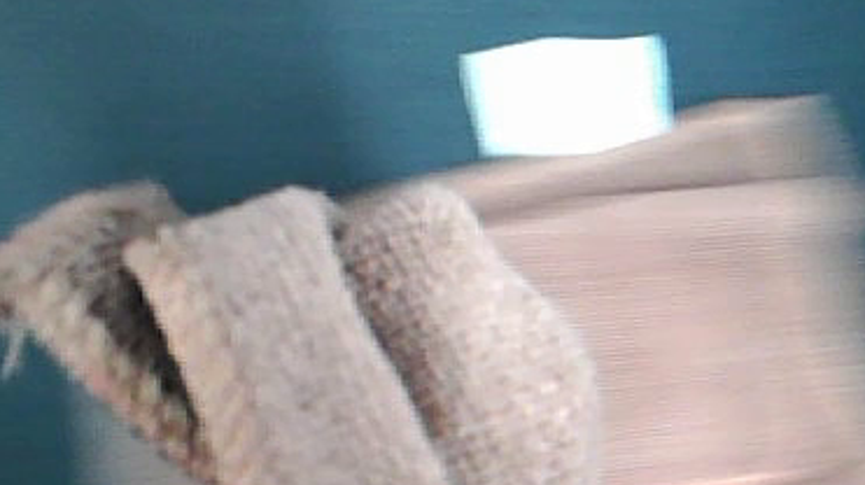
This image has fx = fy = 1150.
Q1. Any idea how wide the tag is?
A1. 30 mm or so.

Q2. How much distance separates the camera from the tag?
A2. Roughly 295 mm from the viewpoint.

